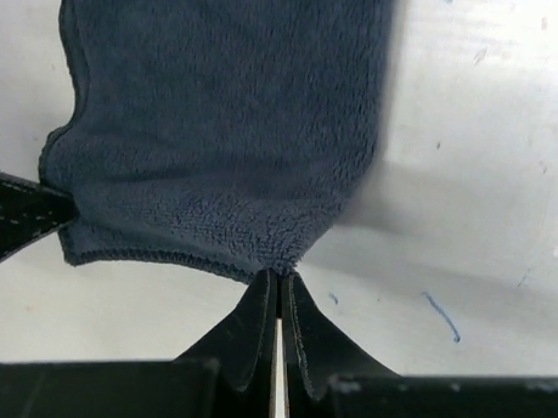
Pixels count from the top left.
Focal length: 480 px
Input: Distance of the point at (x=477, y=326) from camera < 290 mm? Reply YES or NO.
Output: YES
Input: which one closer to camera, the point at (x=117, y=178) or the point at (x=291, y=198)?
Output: The point at (x=291, y=198)
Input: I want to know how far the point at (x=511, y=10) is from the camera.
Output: 152 mm
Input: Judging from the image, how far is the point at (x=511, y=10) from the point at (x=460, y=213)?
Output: 69 mm
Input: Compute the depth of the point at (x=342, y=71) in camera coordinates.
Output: 175 mm
